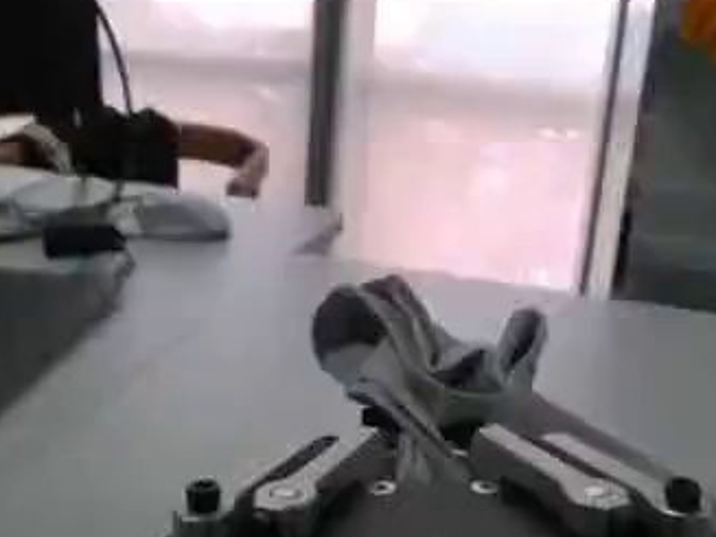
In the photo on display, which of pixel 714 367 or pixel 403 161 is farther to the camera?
pixel 403 161

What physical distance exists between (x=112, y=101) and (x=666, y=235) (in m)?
1.531

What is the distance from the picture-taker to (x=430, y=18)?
5.605 ft

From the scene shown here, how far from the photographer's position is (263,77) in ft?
6.179

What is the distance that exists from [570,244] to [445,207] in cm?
31.9

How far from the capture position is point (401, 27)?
1.736m

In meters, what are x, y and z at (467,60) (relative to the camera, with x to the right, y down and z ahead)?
(0.263, -0.499, 1.707)

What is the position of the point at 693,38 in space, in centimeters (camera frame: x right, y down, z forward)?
(49.6, -34.0, 103.9)

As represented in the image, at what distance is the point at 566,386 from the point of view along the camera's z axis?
47.5cm

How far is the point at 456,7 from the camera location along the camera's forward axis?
168.3cm

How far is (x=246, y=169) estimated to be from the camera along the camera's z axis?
1478mm

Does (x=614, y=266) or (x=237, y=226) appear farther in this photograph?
(x=614, y=266)

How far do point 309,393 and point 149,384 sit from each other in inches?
3.80

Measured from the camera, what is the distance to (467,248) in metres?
1.822

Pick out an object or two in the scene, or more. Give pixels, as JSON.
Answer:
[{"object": "shirt", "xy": [419, 360]}]

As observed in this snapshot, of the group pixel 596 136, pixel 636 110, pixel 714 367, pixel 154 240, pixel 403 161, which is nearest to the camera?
pixel 714 367

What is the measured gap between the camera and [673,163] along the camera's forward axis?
143.1cm

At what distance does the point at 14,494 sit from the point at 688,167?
55.09 inches
